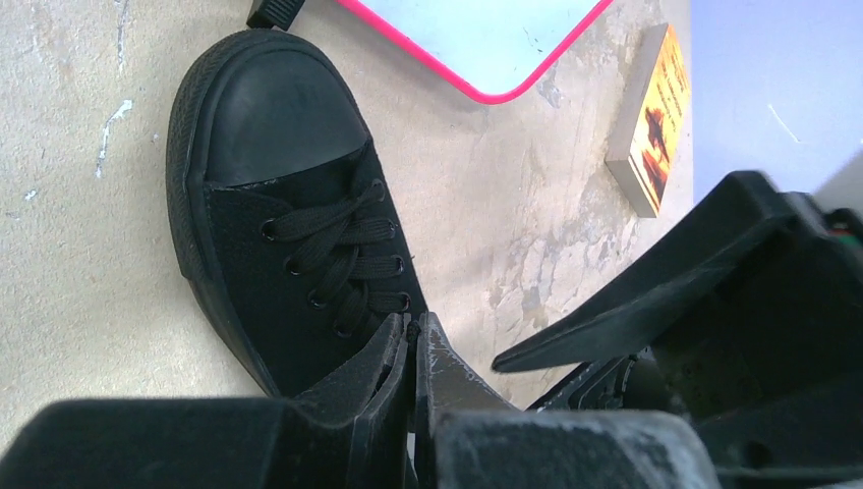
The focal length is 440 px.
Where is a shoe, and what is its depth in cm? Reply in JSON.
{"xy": [292, 247], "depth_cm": 16.5}
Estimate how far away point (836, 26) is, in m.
0.484
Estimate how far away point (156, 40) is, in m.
0.164
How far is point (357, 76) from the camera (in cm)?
22.6
